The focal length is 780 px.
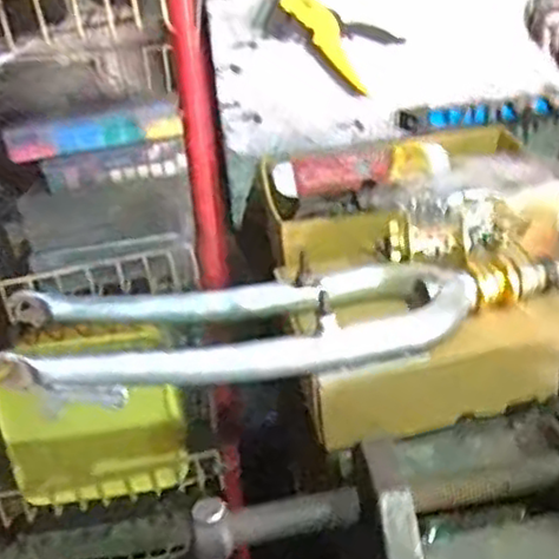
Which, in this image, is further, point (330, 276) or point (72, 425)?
point (72, 425)

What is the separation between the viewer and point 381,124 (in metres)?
1.012

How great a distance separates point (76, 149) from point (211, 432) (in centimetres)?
35.4

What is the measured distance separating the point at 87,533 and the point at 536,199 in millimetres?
796

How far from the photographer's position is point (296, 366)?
669 millimetres

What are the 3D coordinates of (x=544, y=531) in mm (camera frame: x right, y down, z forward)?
(190, 180, 559)

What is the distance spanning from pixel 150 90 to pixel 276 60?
0.548 feet

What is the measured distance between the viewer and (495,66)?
3.264 feet

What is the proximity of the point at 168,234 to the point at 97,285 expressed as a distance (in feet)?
0.287

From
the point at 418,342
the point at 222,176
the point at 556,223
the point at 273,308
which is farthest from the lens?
the point at 222,176

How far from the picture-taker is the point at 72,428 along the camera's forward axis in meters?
0.895

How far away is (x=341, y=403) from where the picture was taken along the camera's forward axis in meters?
0.680

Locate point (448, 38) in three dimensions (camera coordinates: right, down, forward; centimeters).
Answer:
(21.7, -31.0, 97.1)

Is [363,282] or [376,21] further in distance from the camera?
[376,21]

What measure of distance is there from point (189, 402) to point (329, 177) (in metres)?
0.312

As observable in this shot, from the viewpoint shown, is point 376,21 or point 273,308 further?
point 376,21

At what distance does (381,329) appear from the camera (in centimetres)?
68.5

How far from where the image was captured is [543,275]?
0.738 m

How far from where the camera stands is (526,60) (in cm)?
99.3

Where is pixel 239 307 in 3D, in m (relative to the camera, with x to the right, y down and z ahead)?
(-0.037, 0.026, 0.760)

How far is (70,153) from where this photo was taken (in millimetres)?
889

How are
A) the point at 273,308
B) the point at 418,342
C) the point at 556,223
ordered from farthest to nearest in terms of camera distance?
the point at 556,223, the point at 273,308, the point at 418,342

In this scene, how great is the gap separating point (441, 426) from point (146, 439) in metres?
0.363
